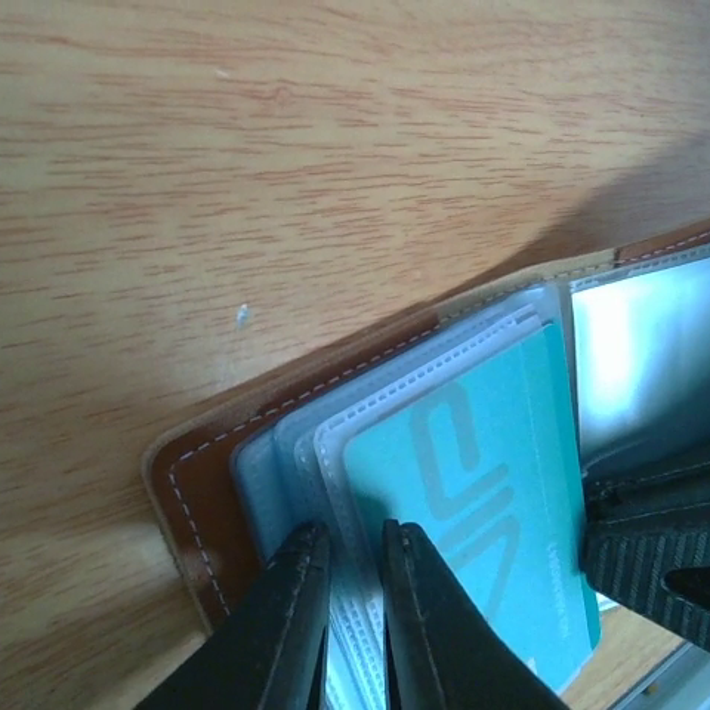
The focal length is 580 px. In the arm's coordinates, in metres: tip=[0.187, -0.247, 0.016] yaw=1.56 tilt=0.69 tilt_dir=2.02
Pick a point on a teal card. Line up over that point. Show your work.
Teal card: at (477, 465)
Where the gripper would land: (355, 555)
Gap right in the image ≈ 0.026 m
Gap up in the image ≈ 0.011 m
Image right, in the arm's axes = (cos(yaw), sin(yaw)) = (cos(1.56), sin(1.56)) = (0.011, 1.000)
Image up, in the arm's axes = (-sin(yaw), cos(yaw)) = (-1.000, 0.011)
Move = gap right × image right + gap up × image up = 0.026 × (0.011, 1.000) + 0.011 × (-1.000, 0.011) = (-0.011, 0.026) m
Goal = tip + move = (0.187, -0.247) + (-0.011, 0.026) = (0.176, -0.221) m
Distance to move = √((-0.011)² + 0.026²) = 0.028 m
Already lined up (within 0.02 m)? 0.028 ≥ 0.02, so no
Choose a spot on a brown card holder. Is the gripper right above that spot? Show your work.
Brown card holder: at (187, 474)
Where the gripper would land: (355, 555)
Gap right in the image ≈ -0.024 m
Gap up in the image ≈ 0.017 m
Image right, in the arm's axes = (cos(yaw), sin(yaw)) = (cos(1.56), sin(1.56)) = (0.011, 1.000)
Image up, in the arm's axes = (-sin(yaw), cos(yaw)) = (-1.000, 0.011)
Move = gap right × image right + gap up × image up = -0.024 × (0.011, 1.000) + 0.017 × (-1.000, 0.011) = (-0.017, -0.024) m
Goal = tip + move = (0.187, -0.247) + (-0.017, -0.024) = (0.170, -0.271) m
Distance to move = √((-0.017)² + (-0.024)²) = 0.029 m
Lined up (within 0.02 m)? 0.029 ≥ 0.02, so no
